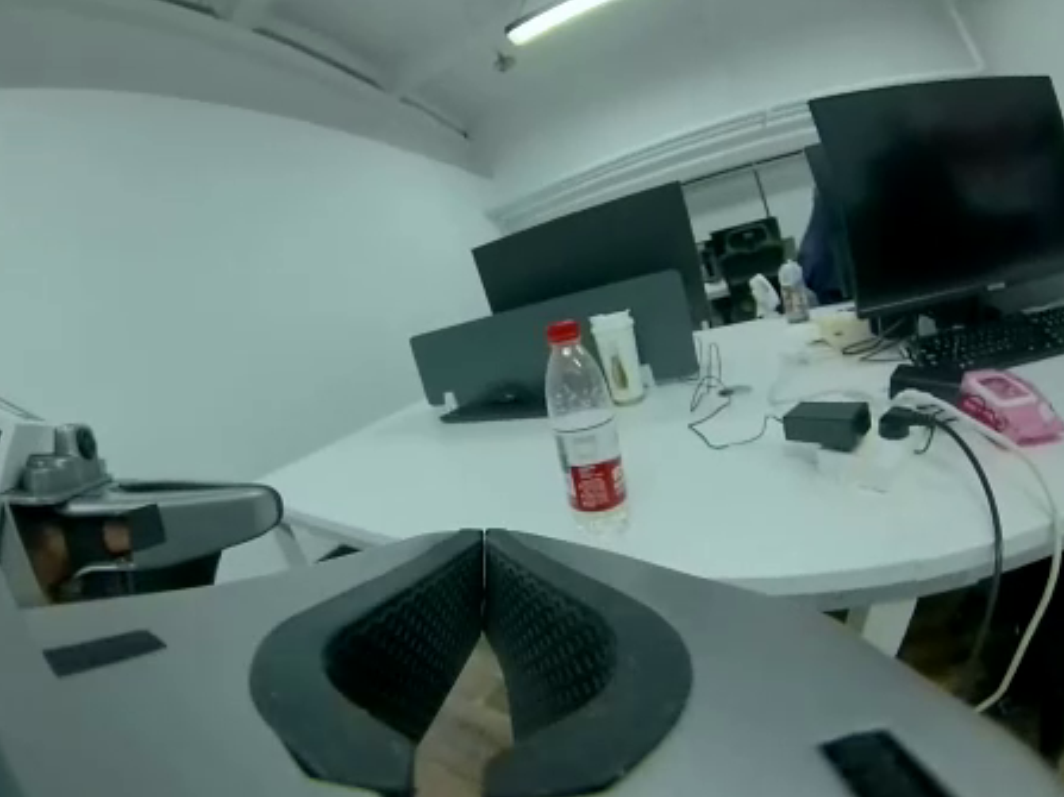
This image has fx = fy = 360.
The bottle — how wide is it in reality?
6.0 centimetres

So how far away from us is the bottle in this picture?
33.0 centimetres

